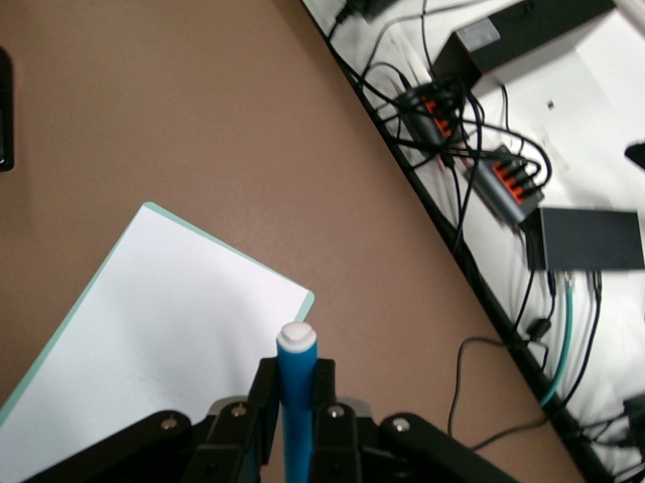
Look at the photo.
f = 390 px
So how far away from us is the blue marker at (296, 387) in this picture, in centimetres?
Roughly 14.6 centimetres from the viewpoint.
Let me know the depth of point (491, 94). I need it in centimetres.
55.0 centimetres, roughly.
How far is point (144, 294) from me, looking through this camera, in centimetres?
The camera is 42.2 centimetres from point (144, 294).
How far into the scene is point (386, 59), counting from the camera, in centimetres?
I'd estimate 52.5 centimetres.
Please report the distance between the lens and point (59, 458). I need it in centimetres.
About 38.2 centimetres.
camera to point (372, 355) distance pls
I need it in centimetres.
It's about 45.5 centimetres away.
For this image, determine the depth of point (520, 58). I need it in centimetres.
I'd estimate 47.8 centimetres.
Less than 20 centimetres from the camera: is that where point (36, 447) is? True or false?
false
